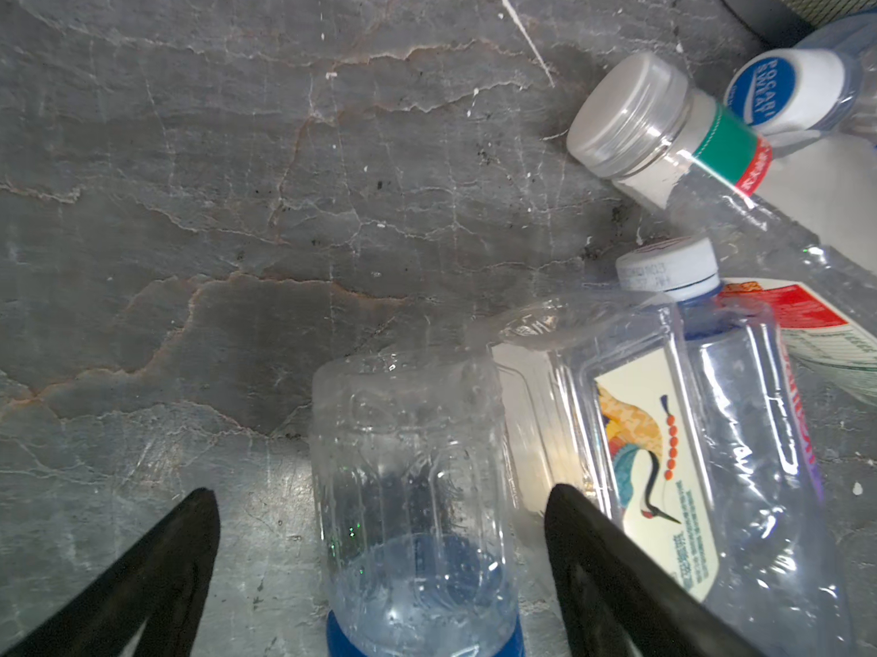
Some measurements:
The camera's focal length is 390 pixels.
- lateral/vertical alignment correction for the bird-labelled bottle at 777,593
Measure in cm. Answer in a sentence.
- Move 14.3 cm right and 6.6 cm down to align with the bird-labelled bottle at 777,593.
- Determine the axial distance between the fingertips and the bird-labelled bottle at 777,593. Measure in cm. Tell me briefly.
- 1.6 cm along the approach axis.
